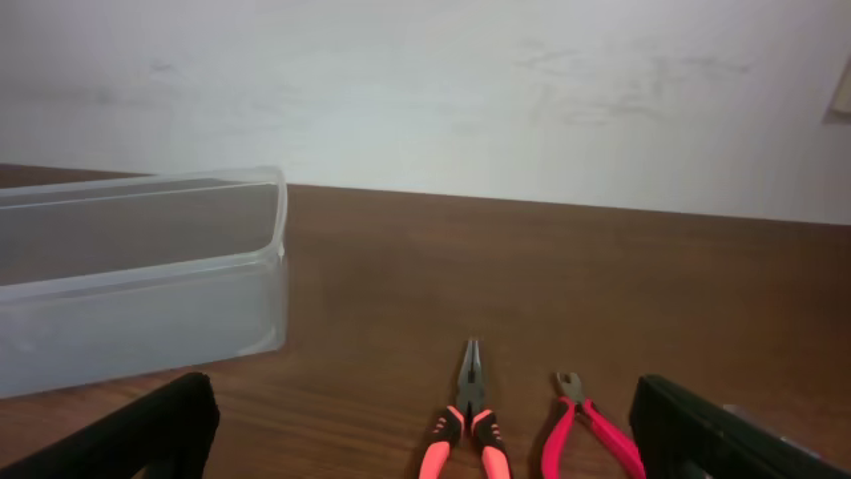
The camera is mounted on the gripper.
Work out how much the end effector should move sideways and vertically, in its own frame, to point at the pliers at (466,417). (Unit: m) 0.028 m to the right, 0.153 m down
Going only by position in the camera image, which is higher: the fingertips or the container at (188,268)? The container at (188,268)
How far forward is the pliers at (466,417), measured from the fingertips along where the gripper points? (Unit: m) 0.136 m
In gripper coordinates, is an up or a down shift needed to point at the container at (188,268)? Down
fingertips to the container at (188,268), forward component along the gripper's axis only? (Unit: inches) 7.0 in
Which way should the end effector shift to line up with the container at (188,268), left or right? Left
